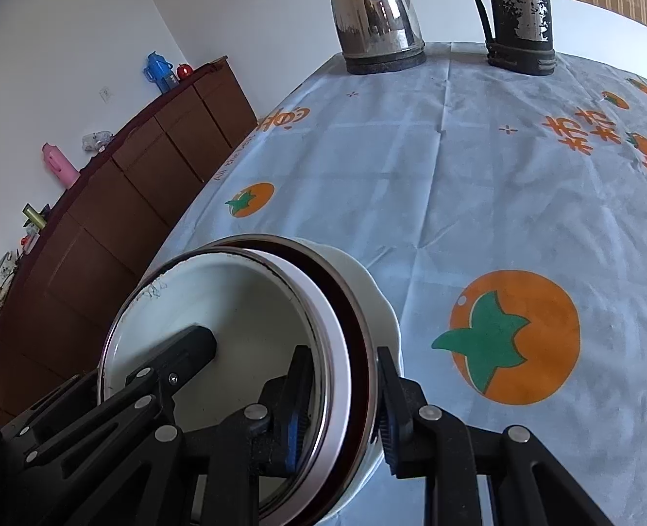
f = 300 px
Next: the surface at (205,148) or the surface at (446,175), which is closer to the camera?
the surface at (446,175)
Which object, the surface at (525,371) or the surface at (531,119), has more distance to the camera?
the surface at (531,119)
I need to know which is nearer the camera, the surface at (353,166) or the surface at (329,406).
the surface at (329,406)
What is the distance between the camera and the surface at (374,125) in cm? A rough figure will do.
33cm
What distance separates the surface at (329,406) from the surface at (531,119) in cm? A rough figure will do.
37cm
